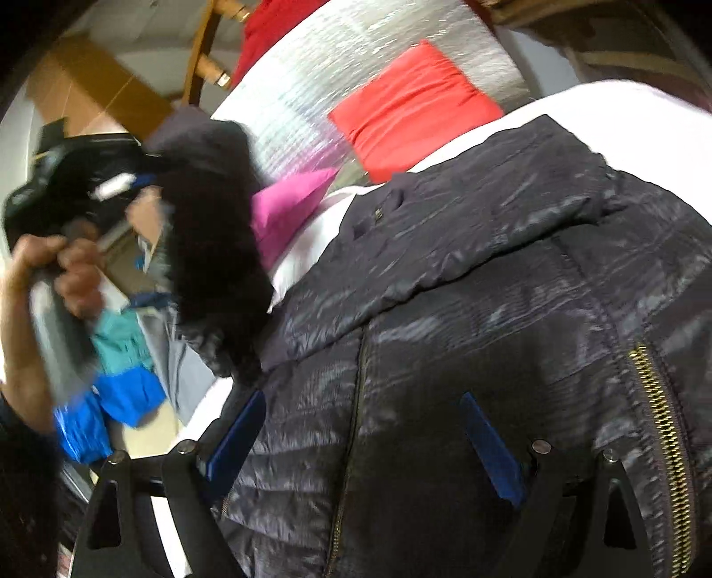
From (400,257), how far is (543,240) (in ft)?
0.393

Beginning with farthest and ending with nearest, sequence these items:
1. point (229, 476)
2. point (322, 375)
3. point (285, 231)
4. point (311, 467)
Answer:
point (285, 231) > point (322, 375) > point (311, 467) > point (229, 476)

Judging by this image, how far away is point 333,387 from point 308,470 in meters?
0.068

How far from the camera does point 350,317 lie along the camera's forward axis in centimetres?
23.6

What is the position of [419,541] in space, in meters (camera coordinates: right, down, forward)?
(0.026, 0.101, 0.088)

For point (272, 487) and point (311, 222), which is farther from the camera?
point (311, 222)

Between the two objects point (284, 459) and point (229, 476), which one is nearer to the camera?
point (229, 476)

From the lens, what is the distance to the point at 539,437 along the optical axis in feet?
0.287

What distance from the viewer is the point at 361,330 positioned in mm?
238

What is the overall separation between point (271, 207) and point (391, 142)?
0.351 metres

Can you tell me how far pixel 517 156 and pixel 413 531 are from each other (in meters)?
0.282

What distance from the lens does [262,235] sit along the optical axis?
47.7 centimetres

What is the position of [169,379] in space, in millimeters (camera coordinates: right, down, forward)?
(-514, 179, 592)

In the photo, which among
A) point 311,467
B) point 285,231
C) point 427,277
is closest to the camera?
point 311,467

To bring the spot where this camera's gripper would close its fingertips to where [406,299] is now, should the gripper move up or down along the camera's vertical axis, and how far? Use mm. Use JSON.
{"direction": "up", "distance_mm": 47}

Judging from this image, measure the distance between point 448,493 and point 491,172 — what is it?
246 mm

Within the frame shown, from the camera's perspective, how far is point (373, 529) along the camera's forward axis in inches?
4.15

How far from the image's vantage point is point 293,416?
0.215 m

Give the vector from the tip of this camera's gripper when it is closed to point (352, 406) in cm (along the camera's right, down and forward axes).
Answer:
(-0.7, 2.7, 5.0)

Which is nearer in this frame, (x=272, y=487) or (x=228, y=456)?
(x=228, y=456)

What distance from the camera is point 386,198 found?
38.2 centimetres

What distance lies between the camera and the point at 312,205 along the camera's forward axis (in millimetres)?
513

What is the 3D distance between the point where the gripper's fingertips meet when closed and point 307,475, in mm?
86

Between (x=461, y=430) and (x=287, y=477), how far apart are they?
12.7 centimetres

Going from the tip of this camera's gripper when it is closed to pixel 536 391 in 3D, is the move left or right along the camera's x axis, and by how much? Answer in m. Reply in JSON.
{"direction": "right", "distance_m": 0.078}

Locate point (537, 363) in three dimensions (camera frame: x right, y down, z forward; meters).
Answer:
(0.083, 0.023, 0.108)

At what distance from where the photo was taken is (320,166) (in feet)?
2.795
